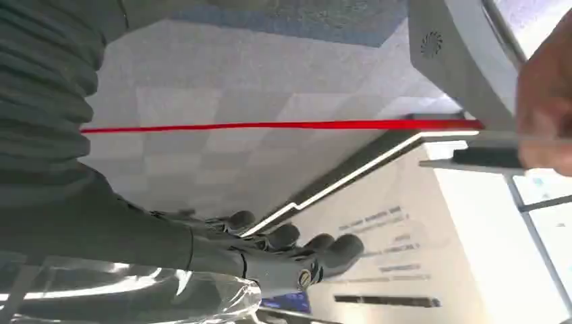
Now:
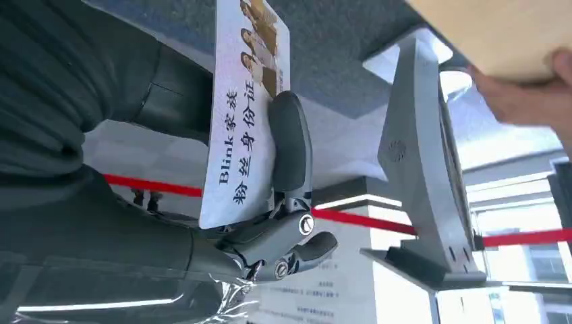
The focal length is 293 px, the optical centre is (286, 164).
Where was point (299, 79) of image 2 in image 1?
[303, 17]
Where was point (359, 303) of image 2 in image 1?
[443, 246]
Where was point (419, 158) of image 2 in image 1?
[461, 39]
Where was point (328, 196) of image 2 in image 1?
[379, 149]
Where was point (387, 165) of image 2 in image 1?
[425, 64]
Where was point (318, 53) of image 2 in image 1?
out of view
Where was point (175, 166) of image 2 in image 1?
[219, 162]
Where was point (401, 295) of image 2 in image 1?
[489, 228]
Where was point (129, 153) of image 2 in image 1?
[174, 161]
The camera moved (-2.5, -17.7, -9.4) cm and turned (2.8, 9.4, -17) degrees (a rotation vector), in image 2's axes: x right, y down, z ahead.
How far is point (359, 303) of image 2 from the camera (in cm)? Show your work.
Match in image 1: (443, 246)
Lens distortion: small
With the camera's turn undone = (443, 246) rotated by (-2.8, -9.4, 17) degrees = (358, 290)
Parallax in y = 290 - 303 = -13 px
Pixels from centre = 290 - 164 = 126 px
Depth = (focal length * move down - pixels from centre * move ahead) / parallax = (293 * (-17.7) - 126 * (-9.4)) / (-13) = (-5186.1 - (-1184.4)) / (-13) = -4001.7 / (-13) = 307.8 cm
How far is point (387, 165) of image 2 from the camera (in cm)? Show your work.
Match in image 1: (425, 64)
Lens distortion: small
With the camera's turn undone = (425, 64) rotated by (-2.8, -9.4, 17) degrees = (388, 120)
Parallax in y = 120 - 165 = -45 px
Pixels from centre = 120 - 164 = -44 px
Depth = (focal length * move down - pixels from centre * move ahead) / parallax = (293 * (-17.7) - (-44) * (-9.4)) / (-45) = (-5186.1 - 413.6) / (-45) = -5599.7 / (-45) = 124.4 cm
